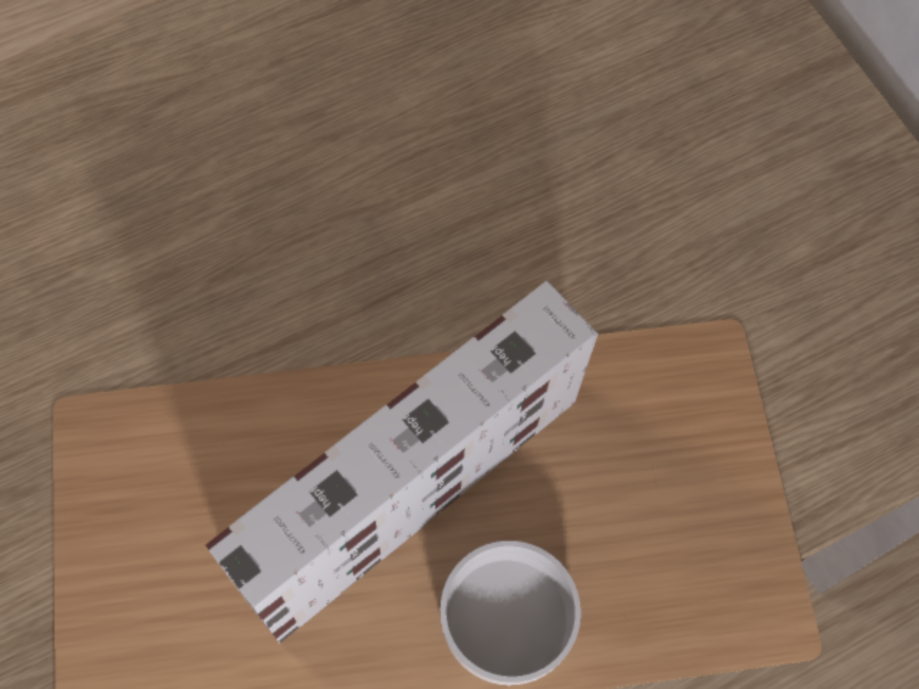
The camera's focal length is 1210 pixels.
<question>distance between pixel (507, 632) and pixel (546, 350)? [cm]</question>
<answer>~18.9 centimetres</answer>
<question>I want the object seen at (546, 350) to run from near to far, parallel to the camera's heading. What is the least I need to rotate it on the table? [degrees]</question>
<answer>~46 degrees</answer>
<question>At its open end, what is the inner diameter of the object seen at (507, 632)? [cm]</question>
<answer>~8.0 centimetres</answer>
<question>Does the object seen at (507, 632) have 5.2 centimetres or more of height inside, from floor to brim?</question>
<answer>no</answer>
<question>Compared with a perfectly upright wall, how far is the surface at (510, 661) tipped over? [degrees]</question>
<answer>~90 degrees</answer>
